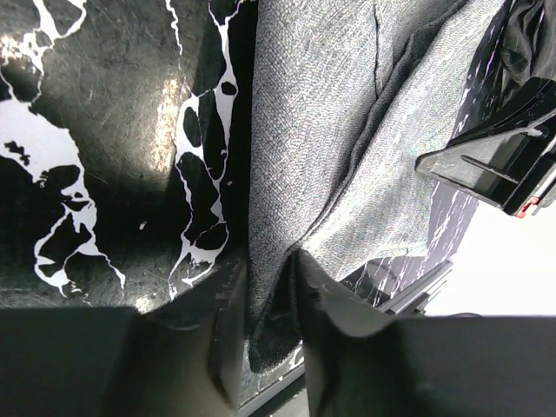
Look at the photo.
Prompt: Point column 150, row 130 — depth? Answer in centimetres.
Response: 10.6 cm

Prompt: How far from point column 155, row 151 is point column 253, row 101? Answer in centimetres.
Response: 4.0 cm

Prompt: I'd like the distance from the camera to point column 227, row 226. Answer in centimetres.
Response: 15.0 cm

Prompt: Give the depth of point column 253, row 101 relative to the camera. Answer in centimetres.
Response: 12.4 cm

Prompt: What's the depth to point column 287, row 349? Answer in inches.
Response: 5.9 in

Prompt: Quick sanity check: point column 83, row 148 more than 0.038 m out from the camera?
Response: yes

